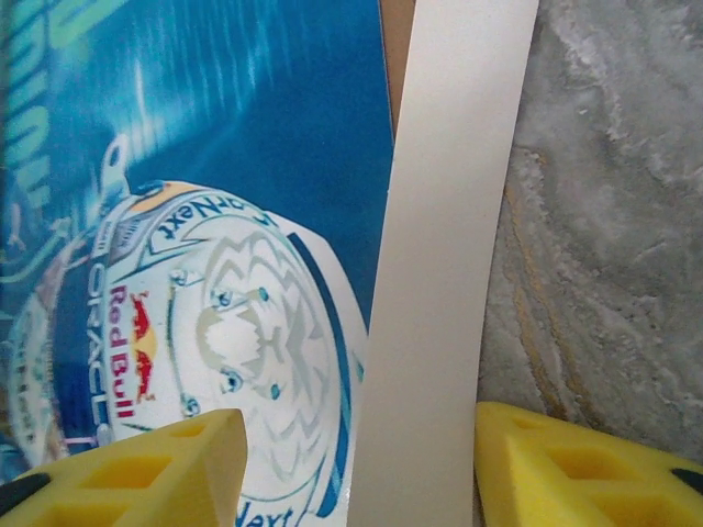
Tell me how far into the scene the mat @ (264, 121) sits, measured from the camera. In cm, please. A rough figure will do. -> 13 cm.
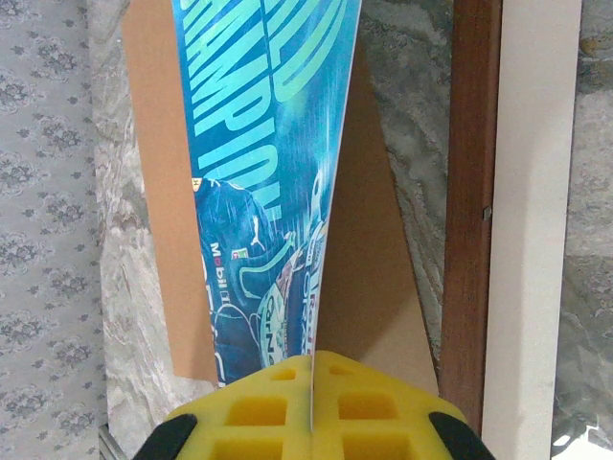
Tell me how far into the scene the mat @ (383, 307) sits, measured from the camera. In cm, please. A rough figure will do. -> 20 cm.
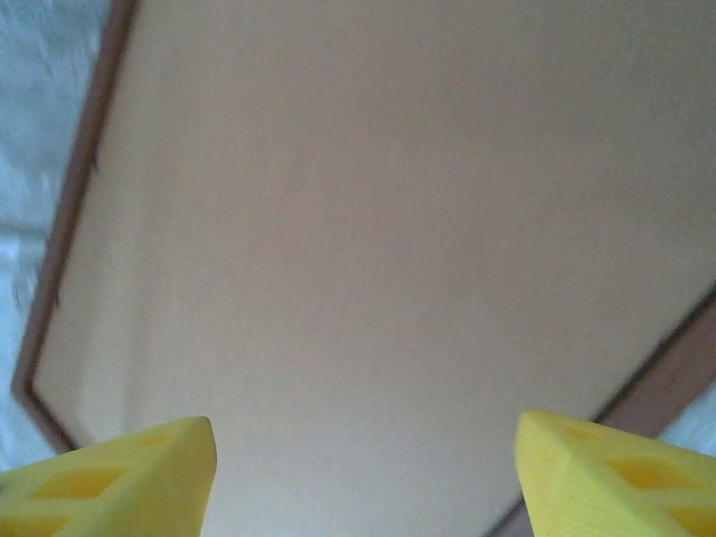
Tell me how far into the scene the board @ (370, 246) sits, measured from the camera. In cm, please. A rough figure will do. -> 20 cm.
